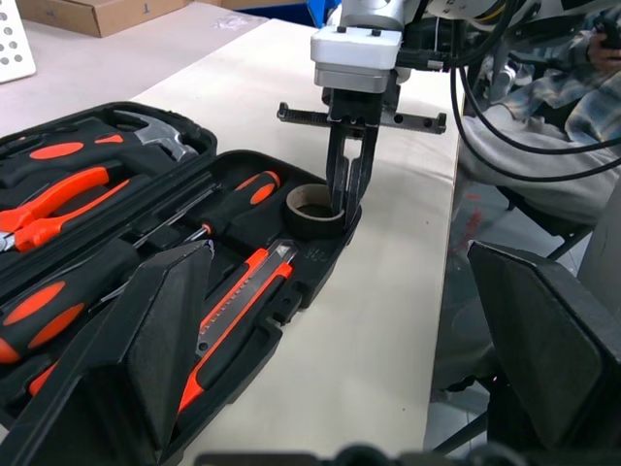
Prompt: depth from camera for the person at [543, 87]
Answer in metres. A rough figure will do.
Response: Its depth is about 1.02 m.

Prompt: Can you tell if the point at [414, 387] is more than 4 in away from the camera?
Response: Yes

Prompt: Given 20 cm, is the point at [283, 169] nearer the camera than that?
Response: No

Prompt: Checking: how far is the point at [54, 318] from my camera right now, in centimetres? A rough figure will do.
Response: I'd estimate 20 cm.

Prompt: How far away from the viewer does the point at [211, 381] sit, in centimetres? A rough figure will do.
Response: I'd say 19 cm.

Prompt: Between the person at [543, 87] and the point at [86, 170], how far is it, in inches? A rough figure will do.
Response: Looks like 44 in.

